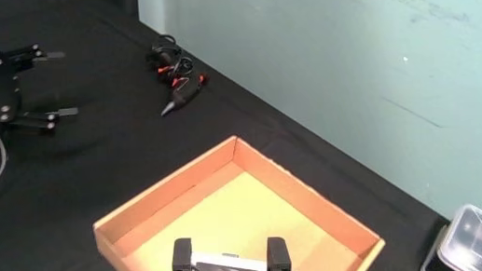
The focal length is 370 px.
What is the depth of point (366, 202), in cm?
44.6
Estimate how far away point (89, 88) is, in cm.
57.1
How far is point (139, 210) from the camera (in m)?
0.378
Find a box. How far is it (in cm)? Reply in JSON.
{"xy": [228, 200], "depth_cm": 42.8}
